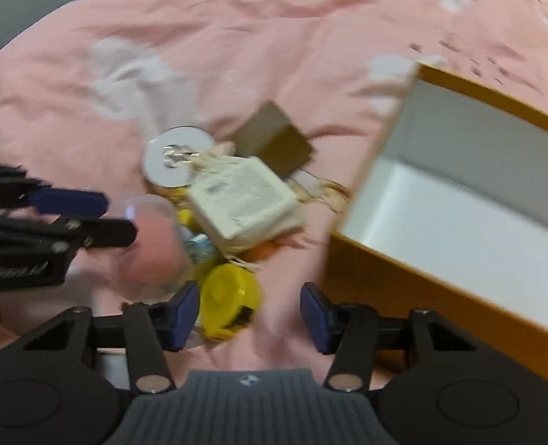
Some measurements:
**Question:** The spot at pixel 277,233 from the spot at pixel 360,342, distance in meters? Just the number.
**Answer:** 0.179

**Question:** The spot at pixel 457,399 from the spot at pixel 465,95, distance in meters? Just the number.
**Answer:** 0.285

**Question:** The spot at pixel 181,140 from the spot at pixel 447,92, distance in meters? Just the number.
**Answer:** 0.260

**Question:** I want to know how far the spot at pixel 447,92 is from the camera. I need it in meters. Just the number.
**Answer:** 0.256

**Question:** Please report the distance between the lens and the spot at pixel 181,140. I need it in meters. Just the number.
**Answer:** 0.308

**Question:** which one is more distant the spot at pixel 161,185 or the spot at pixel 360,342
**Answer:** spot at pixel 161,185

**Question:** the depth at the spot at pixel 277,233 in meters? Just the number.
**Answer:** 0.253

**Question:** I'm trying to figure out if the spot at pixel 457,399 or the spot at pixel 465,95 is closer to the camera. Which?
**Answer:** spot at pixel 457,399

